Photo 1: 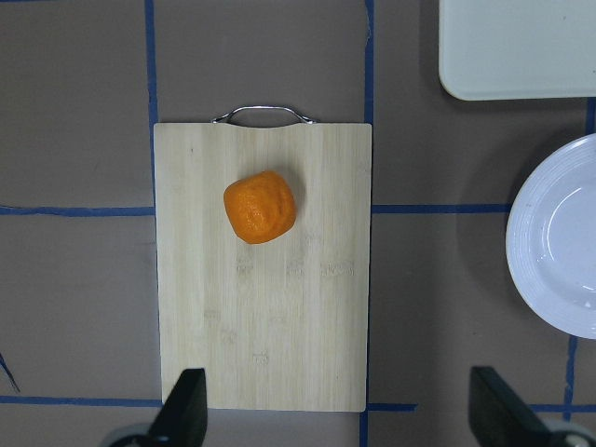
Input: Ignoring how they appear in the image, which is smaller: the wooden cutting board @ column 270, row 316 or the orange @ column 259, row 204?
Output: the orange
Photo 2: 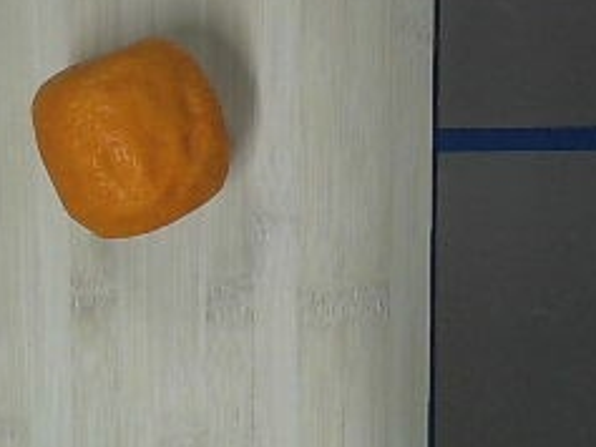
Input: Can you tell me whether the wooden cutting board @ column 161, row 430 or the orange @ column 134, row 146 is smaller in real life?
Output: the orange
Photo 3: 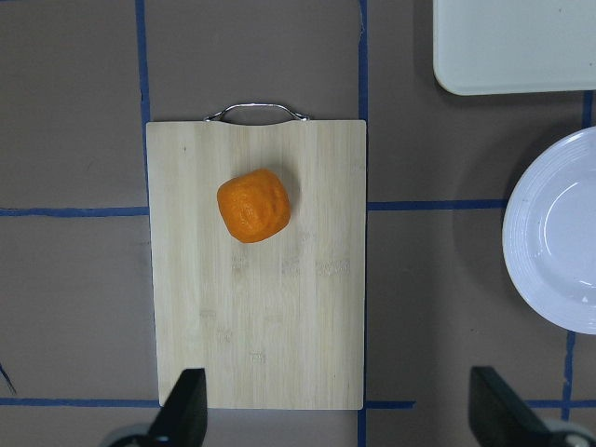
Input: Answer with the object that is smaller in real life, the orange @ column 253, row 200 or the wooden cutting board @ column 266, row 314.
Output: the orange
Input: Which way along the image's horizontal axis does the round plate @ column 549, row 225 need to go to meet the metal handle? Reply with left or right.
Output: left
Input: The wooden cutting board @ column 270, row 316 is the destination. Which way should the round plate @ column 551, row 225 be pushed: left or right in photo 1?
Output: left
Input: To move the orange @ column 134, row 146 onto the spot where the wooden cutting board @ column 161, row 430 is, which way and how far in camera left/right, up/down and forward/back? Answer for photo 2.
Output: right 0.4 cm; down 11.8 cm; forward 7.4 cm
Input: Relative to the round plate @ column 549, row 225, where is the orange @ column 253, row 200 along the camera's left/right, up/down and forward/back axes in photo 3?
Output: left 31.3 cm; up 2.5 cm; back 4.4 cm
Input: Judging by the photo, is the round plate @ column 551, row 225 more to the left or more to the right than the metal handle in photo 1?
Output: right
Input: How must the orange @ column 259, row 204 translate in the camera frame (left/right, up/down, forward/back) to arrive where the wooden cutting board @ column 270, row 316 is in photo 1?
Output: right 0.5 cm; down 12.5 cm; forward 7.4 cm
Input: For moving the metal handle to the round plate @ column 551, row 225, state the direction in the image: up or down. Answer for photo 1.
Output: down
